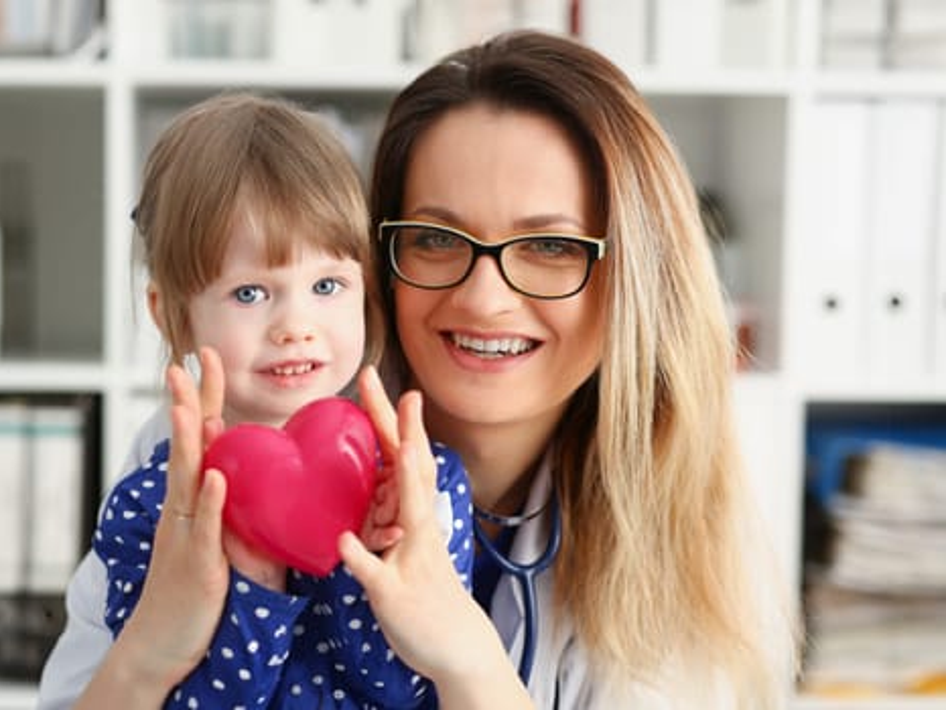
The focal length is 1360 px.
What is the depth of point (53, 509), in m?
2.014
